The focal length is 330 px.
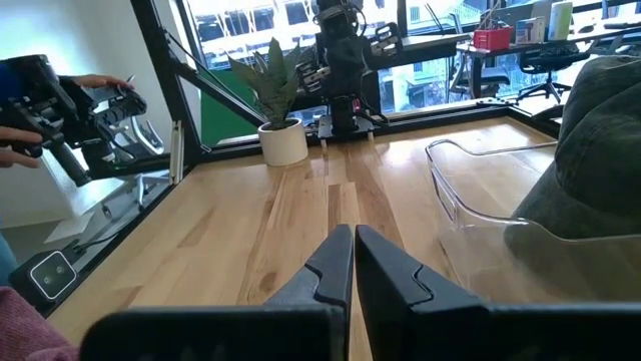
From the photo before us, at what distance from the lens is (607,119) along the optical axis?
0.873 feet

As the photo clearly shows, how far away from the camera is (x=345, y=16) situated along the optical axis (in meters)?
0.535

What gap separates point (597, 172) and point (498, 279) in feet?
0.407

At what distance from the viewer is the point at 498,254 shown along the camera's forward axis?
1.108 ft

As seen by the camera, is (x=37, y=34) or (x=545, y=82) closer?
(x=37, y=34)

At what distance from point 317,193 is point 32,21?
10.624 ft

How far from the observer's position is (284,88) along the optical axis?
2.119 ft

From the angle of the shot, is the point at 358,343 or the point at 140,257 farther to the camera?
the point at 140,257

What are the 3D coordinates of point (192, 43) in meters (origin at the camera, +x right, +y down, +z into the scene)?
(-1.418, -1.476, 3.437)

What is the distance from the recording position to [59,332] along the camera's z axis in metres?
0.341

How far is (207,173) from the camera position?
2.348 feet

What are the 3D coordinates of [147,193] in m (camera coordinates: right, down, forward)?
(-0.370, 0.023, 0.671)

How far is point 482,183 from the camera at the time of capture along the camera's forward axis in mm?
477

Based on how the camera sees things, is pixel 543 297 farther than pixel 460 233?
No

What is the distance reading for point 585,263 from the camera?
0.276m

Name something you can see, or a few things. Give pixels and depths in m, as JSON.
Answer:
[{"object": "controller", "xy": [60, 91], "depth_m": 0.680}, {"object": "grey-green hat", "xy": [601, 150], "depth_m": 0.257}]

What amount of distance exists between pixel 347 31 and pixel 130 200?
52.3 cm

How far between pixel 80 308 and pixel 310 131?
1.863 ft
